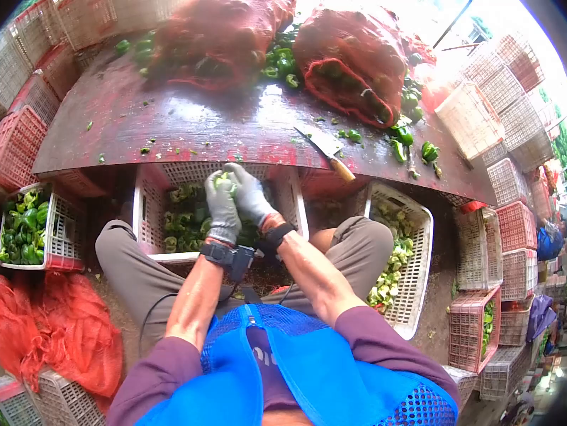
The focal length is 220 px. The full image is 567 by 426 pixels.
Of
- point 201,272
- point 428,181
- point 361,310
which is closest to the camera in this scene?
point 361,310

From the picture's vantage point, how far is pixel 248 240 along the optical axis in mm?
820

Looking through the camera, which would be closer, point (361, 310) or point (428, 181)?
point (361, 310)

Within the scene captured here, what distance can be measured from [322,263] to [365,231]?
193 mm

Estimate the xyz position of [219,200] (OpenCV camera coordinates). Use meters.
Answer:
(-0.123, -0.025, 0.408)

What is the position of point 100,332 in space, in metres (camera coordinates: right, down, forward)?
(-0.750, 0.480, 0.554)

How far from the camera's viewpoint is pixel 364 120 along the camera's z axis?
0.71 meters

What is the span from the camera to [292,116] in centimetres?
67.2

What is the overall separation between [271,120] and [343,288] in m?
0.54

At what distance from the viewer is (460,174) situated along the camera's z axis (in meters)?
0.81

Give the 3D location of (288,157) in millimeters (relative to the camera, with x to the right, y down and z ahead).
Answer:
(16, -159, 613)

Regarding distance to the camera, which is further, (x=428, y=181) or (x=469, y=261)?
(x=469, y=261)

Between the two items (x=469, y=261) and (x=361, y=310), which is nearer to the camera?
(x=361, y=310)

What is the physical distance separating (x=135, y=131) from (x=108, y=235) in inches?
14.38

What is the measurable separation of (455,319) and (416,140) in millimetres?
1064

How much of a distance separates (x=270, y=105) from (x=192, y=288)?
0.59 metres

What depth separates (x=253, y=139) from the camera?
2.009 feet

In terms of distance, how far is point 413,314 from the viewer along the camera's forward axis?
0.66m

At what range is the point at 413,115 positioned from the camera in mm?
808

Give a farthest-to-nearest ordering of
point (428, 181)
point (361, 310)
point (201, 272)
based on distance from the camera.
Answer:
point (428, 181), point (201, 272), point (361, 310)

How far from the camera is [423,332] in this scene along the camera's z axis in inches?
35.66

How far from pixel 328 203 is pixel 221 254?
65.6 cm

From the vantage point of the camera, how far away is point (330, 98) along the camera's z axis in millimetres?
685
